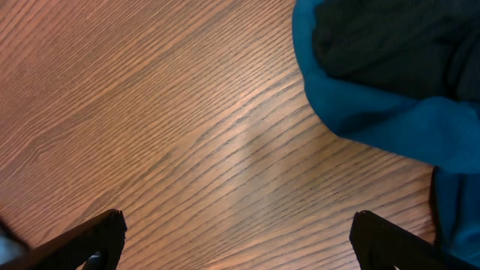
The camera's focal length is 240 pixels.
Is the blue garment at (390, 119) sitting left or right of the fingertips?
The answer is right.
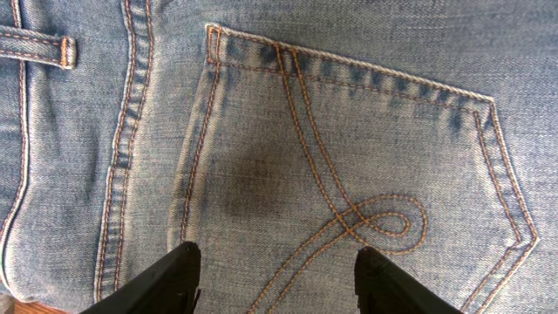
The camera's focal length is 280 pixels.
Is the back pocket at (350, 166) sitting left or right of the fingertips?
The answer is right.
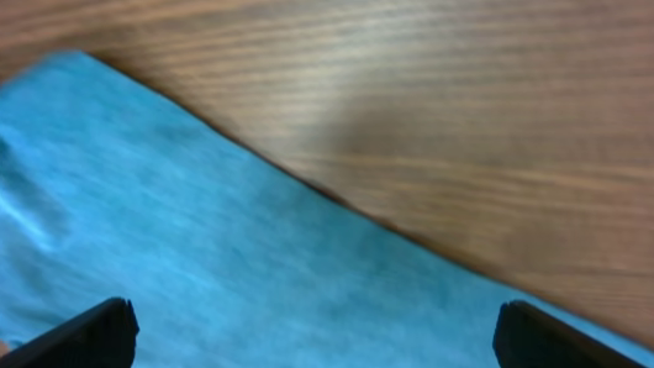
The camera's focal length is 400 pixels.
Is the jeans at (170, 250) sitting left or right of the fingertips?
The answer is left.
